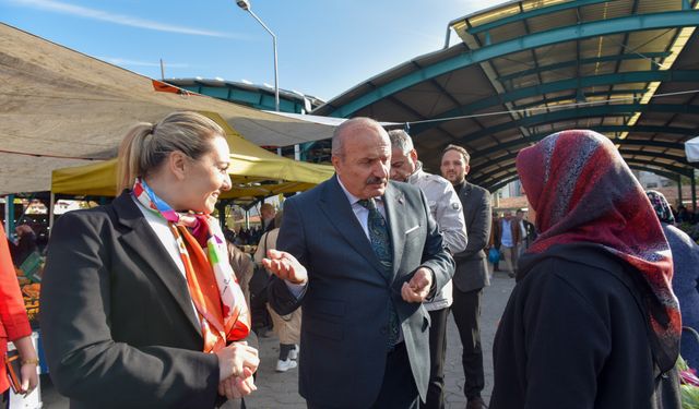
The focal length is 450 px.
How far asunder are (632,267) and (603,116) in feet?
71.3

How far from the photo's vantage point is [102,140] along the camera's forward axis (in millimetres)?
5852

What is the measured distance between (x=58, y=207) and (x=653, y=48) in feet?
77.5

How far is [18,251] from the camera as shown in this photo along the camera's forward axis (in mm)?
9102

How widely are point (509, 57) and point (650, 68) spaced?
567 cm

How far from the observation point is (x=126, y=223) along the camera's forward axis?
141 centimetres

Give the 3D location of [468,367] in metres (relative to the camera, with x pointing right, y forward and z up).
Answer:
(0.95, 3.66, -1.31)

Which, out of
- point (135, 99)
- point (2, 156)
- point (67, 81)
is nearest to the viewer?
point (67, 81)

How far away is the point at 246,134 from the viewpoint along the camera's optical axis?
721cm

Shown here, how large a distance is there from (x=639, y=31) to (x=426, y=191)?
11566 millimetres

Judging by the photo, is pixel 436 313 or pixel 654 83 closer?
pixel 436 313

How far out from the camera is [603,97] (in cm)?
1919

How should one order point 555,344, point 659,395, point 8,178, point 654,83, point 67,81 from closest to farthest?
point 555,344, point 659,395, point 67,81, point 8,178, point 654,83

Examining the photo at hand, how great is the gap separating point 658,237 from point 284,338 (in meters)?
4.46

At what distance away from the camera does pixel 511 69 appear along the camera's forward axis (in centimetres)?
1467

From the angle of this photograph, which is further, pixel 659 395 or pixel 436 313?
pixel 436 313

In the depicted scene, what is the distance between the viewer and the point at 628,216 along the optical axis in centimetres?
135

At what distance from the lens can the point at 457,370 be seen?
4.94 metres

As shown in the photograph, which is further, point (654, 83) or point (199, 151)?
point (654, 83)

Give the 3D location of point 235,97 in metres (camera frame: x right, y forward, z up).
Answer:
(-4.90, 19.52, 4.59)

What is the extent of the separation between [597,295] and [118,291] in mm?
1376

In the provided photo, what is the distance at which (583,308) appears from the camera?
48.9 inches

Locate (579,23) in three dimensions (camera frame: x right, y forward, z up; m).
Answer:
(6.12, 12.11, 4.83)
